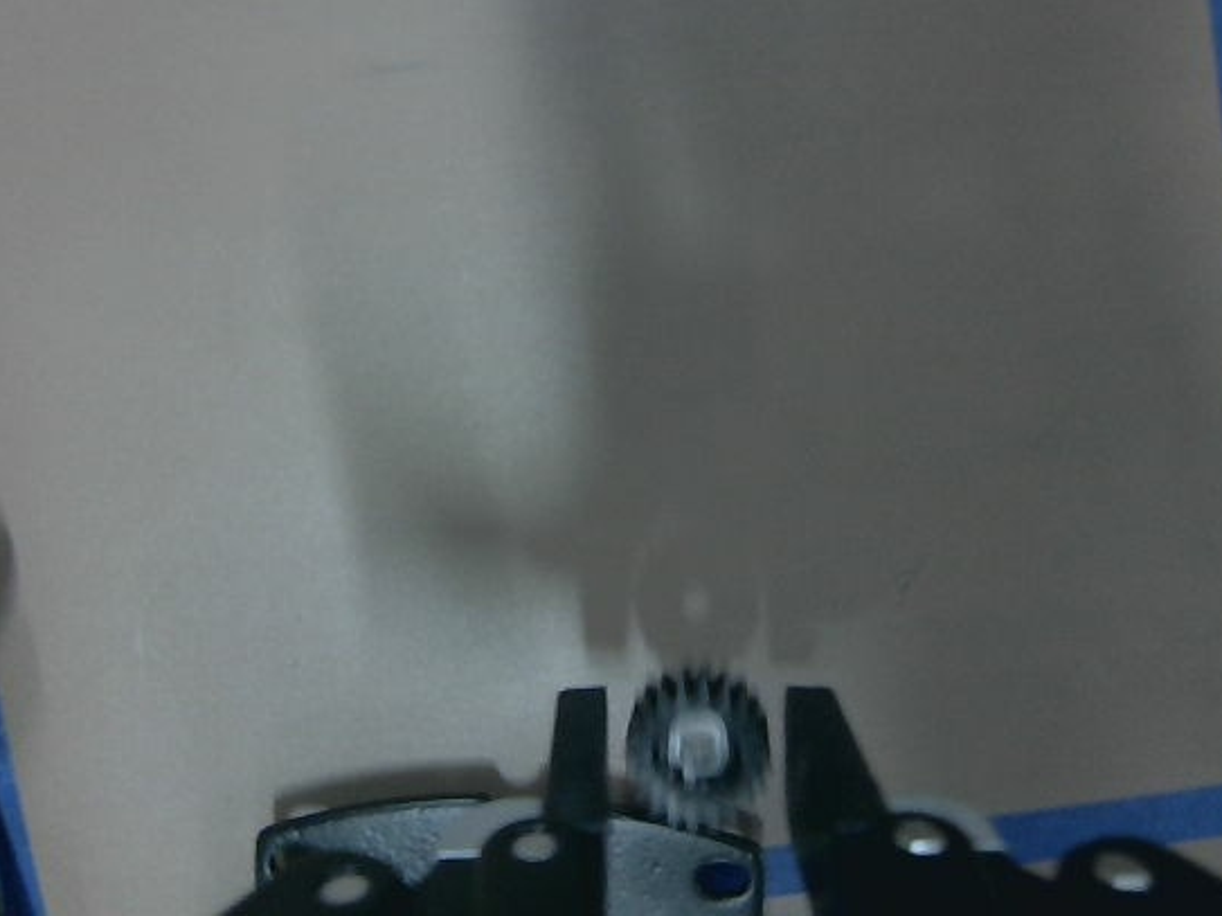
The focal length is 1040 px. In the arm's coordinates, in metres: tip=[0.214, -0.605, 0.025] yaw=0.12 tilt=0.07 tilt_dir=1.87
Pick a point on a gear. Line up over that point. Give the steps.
Gear: pixel (701, 725)
Spot straight below the gripper: (694, 754)
Gap right in the picture ≈ 0.001 m
Gap up in the picture ≈ 0.008 m
Picture right, in the arm's axes = (cos(yaw), sin(yaw)) = (cos(0.12), sin(0.12)) = (0.993, 0.120)
Picture up, in the arm's axes = (-sin(yaw), cos(yaw)) = (-0.120, 0.993)
Move = gap right * picture right + gap up * picture up = 0.001 * (0.993, 0.120) + 0.008 * (-0.120, 0.993) = (0.000, 0.008) m
Target = tip + move = (0.214, -0.605) + (0.000, 0.008) = (0.214, -0.597) m
Distance to move = sqrt(0.000^2 + 0.008^2) = 0.008 m
Already lined up (within 0.02 m)? 0.008 < 0.02, so yes
